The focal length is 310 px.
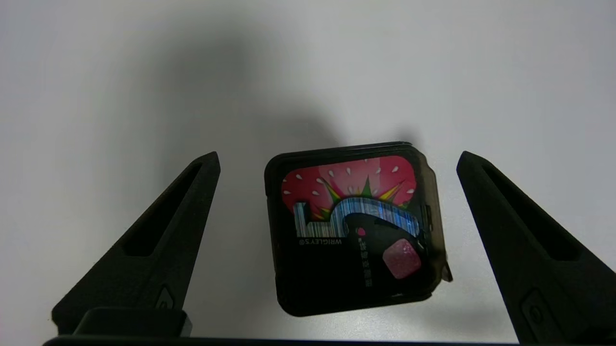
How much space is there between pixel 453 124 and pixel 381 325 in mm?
115

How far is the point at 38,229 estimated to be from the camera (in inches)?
6.18

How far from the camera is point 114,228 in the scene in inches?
6.26

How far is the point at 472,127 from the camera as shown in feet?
0.566

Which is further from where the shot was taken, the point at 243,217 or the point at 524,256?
the point at 243,217

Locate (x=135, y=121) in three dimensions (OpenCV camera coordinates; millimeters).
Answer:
(-92, -28, 164)

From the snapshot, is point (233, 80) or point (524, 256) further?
point (233, 80)

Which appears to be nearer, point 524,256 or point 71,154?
point 524,256

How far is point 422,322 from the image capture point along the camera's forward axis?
16.3 cm

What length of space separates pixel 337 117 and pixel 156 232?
0.112m

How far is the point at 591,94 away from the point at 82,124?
282 millimetres

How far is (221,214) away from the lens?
0.534ft

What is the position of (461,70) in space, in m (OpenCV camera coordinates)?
(0.085, -0.059, 0.175)

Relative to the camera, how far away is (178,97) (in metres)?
0.165

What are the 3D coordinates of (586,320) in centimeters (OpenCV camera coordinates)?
(5.4, 2.9, 6.1)

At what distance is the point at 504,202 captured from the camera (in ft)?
0.290

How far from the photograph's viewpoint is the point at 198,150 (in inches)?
6.47

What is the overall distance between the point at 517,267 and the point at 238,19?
169mm

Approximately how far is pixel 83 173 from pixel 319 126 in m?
0.126

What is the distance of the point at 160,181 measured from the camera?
0.162 metres

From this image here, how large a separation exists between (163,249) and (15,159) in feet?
0.483
